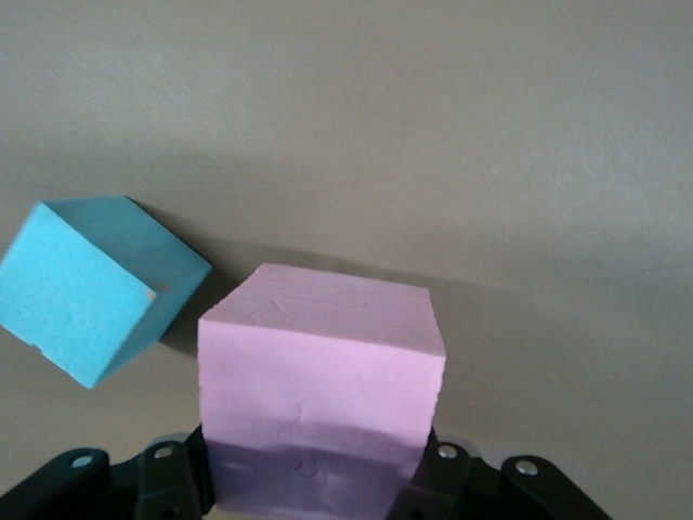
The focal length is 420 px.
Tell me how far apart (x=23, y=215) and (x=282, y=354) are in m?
0.213

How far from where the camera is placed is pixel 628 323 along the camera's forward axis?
222 millimetres

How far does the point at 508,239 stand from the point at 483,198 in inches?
1.00

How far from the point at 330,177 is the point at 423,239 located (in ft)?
0.191

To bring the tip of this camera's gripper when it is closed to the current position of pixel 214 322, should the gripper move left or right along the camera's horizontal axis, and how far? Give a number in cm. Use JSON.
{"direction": "left", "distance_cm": 2.4}

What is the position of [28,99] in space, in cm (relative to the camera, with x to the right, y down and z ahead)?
(-16.8, -8.7, 21.8)

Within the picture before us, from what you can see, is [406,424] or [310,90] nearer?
[406,424]

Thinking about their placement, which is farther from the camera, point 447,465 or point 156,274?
point 156,274

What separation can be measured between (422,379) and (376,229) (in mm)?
126

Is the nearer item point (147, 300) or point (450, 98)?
point (147, 300)

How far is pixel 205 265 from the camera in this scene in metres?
0.223

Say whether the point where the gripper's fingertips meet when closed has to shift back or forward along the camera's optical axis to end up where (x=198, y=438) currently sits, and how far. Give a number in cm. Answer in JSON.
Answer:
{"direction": "back", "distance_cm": 4.2}

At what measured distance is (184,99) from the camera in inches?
8.38

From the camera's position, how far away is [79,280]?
0.173 m

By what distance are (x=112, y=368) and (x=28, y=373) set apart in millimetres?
107

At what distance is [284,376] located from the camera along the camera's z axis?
10.7 cm

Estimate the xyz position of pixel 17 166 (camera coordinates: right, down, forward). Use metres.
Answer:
(-0.180, -0.053, 0.226)

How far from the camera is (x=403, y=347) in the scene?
103 millimetres

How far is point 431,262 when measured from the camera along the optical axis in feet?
0.729

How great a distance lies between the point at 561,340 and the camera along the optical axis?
22.6cm

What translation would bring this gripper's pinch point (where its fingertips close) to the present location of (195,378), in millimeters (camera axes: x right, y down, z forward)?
(-80, 4, 80)

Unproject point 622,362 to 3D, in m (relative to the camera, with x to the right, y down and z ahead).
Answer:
(0.148, 0.053, 0.226)

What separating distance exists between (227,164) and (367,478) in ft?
0.546

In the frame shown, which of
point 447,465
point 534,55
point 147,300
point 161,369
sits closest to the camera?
point 447,465

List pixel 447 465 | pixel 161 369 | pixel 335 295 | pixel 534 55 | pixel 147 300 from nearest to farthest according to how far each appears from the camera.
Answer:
pixel 447 465 < pixel 335 295 < pixel 147 300 < pixel 534 55 < pixel 161 369

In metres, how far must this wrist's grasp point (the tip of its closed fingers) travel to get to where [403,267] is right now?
0.093

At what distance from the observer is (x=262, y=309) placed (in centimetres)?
11.8
